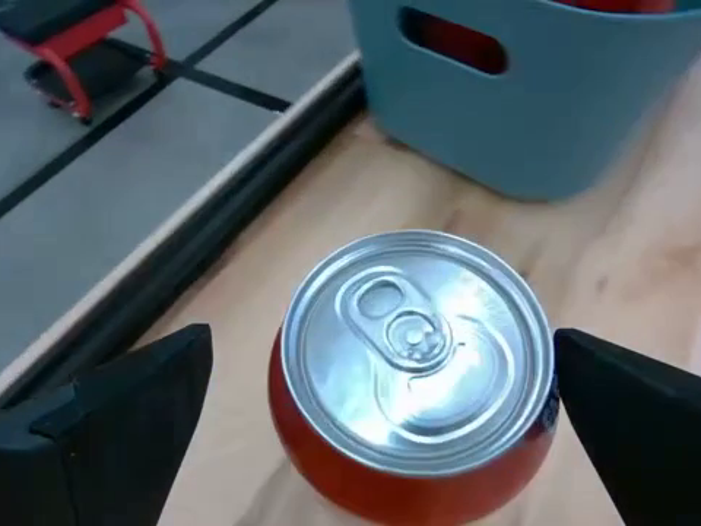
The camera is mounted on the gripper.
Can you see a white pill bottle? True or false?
false
